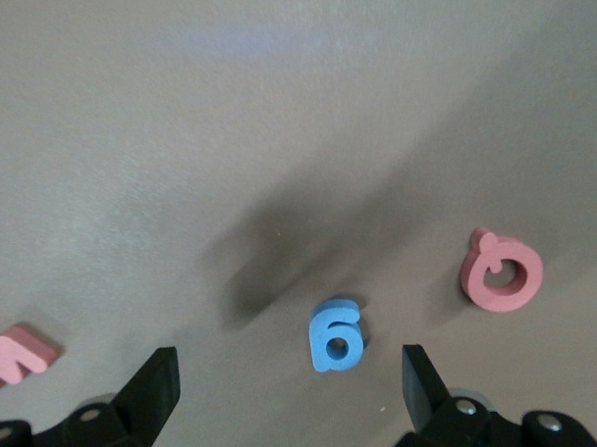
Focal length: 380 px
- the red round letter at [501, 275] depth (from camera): 168 mm
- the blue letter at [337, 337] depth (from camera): 176 mm
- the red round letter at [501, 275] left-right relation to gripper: right
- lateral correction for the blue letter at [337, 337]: right: 21 mm
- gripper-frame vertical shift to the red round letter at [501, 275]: up: 31 mm
